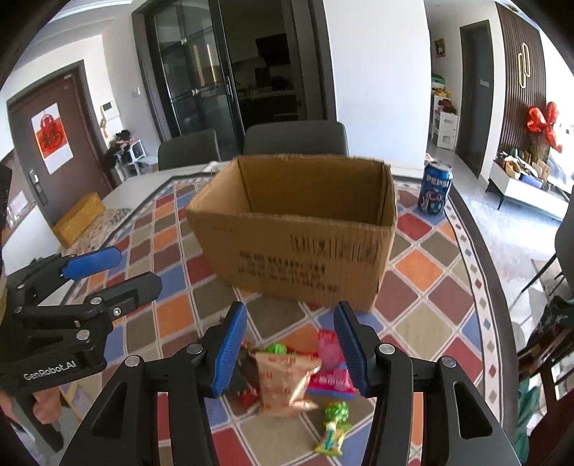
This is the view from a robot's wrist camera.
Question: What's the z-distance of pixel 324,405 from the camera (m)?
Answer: 0.198 m

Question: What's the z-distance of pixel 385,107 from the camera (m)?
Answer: 1.043 m

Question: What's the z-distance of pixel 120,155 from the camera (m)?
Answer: 1.555 m

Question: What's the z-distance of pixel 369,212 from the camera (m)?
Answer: 0.323 m

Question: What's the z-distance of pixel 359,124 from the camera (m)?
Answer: 1.174 m

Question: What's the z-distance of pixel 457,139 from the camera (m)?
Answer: 2.337 m

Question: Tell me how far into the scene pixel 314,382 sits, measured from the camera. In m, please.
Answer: 0.207 m

